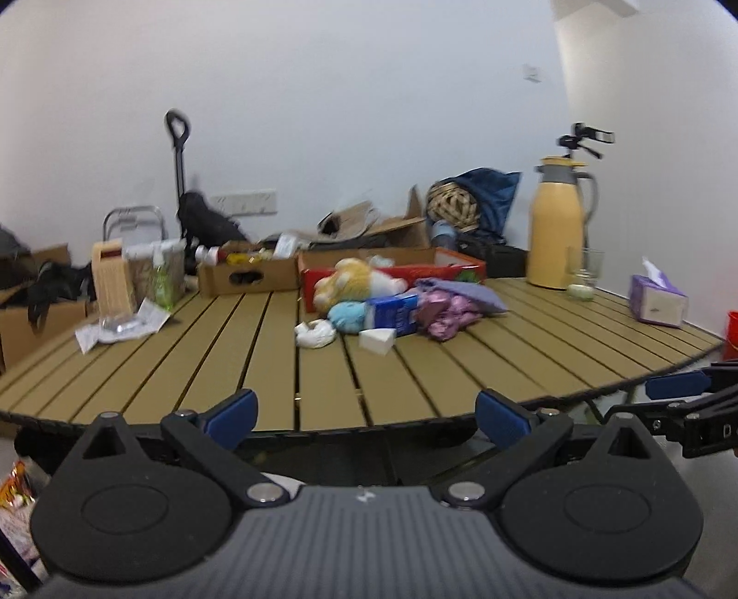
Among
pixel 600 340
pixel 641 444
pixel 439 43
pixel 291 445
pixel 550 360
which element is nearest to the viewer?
pixel 641 444

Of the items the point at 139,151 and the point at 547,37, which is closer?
the point at 139,151

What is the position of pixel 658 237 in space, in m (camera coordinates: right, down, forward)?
(1.601, -0.380, 1.351)

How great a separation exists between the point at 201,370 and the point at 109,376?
12.8 centimetres

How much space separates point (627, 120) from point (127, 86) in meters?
2.601

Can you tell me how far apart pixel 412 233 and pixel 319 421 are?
2.506 feet

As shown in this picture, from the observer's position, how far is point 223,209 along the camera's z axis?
3.937ft

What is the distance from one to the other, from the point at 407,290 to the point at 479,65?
1.293m

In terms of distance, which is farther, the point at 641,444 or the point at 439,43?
the point at 439,43

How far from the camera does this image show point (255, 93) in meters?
1.091

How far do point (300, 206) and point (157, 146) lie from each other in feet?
2.141

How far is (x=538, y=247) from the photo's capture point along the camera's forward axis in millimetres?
726

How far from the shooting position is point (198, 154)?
1.115 meters

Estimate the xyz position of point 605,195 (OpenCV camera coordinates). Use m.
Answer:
(1.505, -0.705, 1.704)

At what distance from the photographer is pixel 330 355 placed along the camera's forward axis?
0.404 meters

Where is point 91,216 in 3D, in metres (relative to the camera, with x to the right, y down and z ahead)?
(-1.160, -0.381, 1.065)

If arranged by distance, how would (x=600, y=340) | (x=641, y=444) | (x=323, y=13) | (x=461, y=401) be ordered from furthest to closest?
(x=323, y=13)
(x=600, y=340)
(x=461, y=401)
(x=641, y=444)

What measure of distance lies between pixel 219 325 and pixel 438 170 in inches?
44.00

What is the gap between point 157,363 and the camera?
0.372 meters

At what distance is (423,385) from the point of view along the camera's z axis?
1.088ft

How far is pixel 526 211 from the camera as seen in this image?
55.79 inches

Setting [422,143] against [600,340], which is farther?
[422,143]

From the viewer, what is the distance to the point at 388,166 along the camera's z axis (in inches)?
49.80
